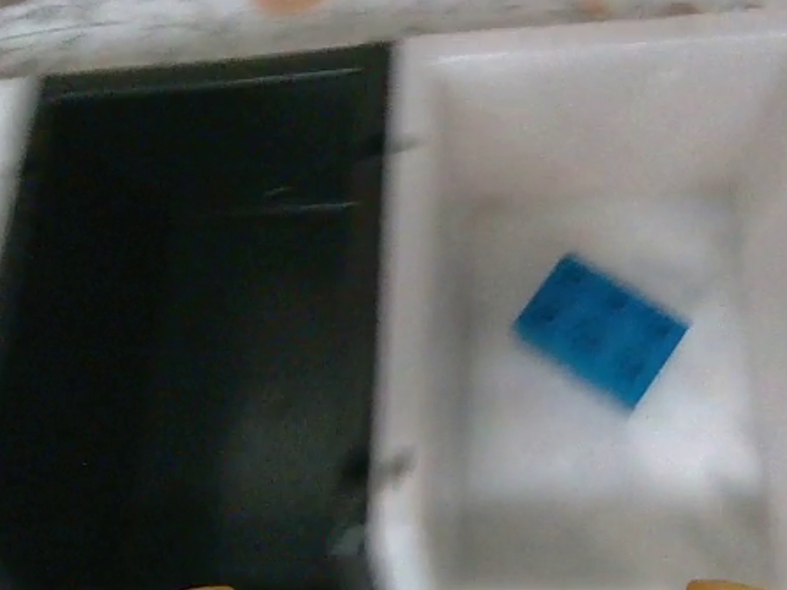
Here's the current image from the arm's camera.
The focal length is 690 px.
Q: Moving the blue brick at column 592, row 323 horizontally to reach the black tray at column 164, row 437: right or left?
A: left
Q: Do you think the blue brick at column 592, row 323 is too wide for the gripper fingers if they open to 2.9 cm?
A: yes
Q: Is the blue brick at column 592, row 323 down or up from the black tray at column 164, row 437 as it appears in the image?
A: up
